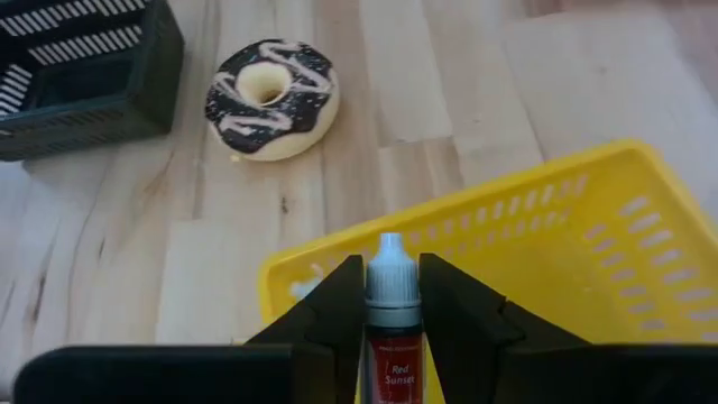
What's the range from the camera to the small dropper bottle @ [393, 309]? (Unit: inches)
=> around 3.5 inches
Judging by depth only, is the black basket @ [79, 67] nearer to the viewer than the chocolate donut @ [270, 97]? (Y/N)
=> N
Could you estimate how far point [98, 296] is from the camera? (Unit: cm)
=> around 20.9 centimetres
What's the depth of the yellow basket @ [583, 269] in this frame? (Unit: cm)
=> around 16.9 centimetres
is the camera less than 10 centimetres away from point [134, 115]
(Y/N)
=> N
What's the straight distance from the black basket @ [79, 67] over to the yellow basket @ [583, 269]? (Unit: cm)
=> around 37.8 centimetres
